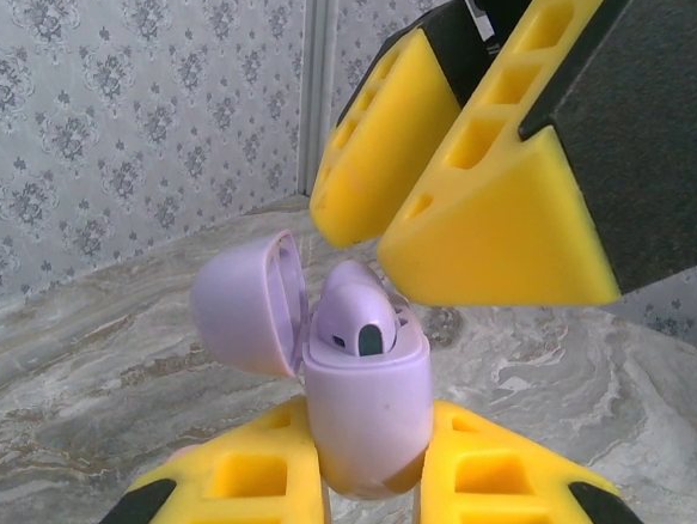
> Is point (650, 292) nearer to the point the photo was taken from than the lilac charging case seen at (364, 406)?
no
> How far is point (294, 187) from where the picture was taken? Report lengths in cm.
About 92.5 centimetres.
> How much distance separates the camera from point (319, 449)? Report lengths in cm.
Roughly 7.1 centimetres from the viewpoint.
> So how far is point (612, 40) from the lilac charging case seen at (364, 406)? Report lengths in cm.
Just about 6.3 centimetres.
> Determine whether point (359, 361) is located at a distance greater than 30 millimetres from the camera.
yes
